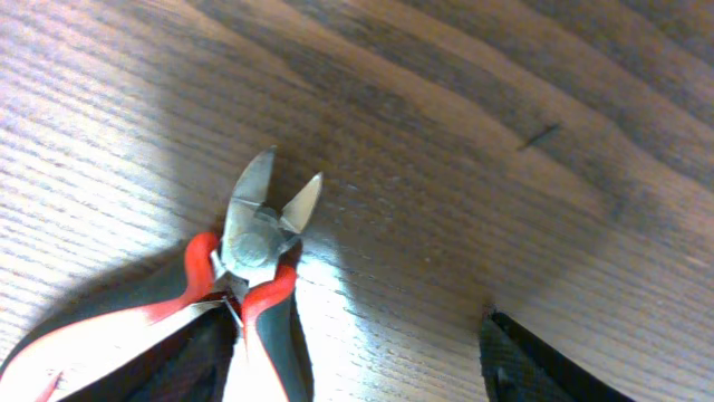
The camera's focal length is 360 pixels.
Tell me the distance from the camera to the spot at pixel 12,317. Use millimeters. Answer in a sentence.
Answer:
The estimated depth of the spot at pixel 12,317 from the camera is 95 mm.
Quick one: depth of the spot at pixel 497,149, in millimeters? Answer in a sentence.
Answer:
The spot at pixel 497,149 lies at roughly 81 mm from the camera.
What's the camera's distance to the spot at pixel 259,135, in millimeters? Answer in a sentence.
Answer:
The spot at pixel 259,135 has a depth from the camera of 79 mm.
How far from the camera would you say the spot at pixel 580,24 is, in millimeters? Answer in a sentence.
Answer:
The distance from the camera to the spot at pixel 580,24 is 72 mm.
Say how far the spot at pixel 384,217 is from the spot at pixel 21,130. Use millimeters. Answer in a sentence.
Answer:
Measured in 3D, the distance from the spot at pixel 384,217 to the spot at pixel 21,130 is 82 mm.
